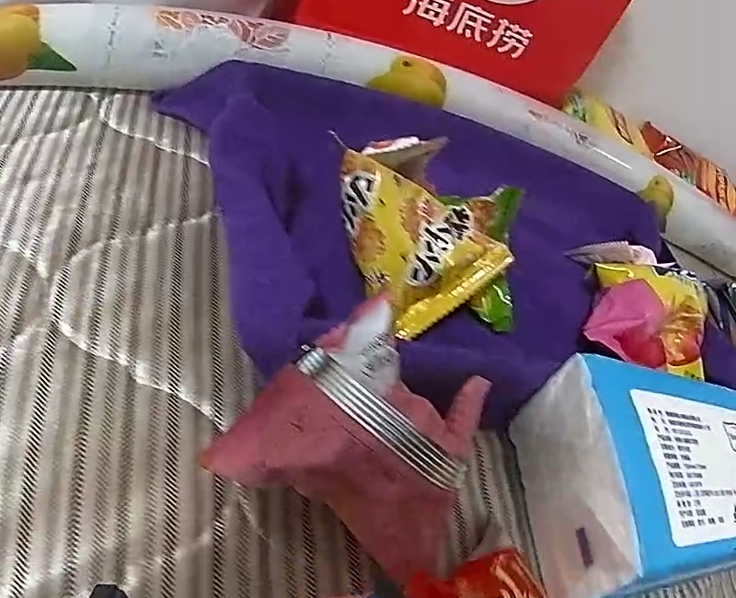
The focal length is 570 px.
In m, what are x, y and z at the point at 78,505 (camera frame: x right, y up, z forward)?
(-0.090, -0.062, 0.151)

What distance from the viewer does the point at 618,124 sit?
0.51m

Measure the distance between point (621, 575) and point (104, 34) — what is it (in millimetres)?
351

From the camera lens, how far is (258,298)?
0.602ft

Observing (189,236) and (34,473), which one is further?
(189,236)

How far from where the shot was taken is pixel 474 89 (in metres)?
0.36

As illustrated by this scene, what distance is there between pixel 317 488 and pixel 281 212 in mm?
134

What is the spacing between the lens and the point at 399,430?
5.89 inches

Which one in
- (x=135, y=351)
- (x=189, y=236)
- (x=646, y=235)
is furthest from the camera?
(x=646, y=235)

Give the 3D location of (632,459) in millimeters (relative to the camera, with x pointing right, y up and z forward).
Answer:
(98, -50, 184)

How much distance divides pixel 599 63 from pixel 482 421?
0.48 meters

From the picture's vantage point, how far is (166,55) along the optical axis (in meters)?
0.29

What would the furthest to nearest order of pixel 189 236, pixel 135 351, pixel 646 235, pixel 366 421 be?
pixel 646 235, pixel 189 236, pixel 135 351, pixel 366 421

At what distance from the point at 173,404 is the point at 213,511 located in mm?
43

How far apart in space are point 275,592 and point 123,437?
73mm

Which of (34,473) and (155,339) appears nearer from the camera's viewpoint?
(34,473)

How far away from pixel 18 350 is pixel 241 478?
0.10 metres

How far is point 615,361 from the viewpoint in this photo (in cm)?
21.7

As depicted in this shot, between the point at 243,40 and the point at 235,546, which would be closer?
the point at 235,546

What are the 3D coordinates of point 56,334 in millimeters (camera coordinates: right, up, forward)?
(-115, -9, 189)

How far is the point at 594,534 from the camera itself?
0.600 ft

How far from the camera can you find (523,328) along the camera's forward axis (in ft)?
0.96

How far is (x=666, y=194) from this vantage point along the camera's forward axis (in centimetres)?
45.1
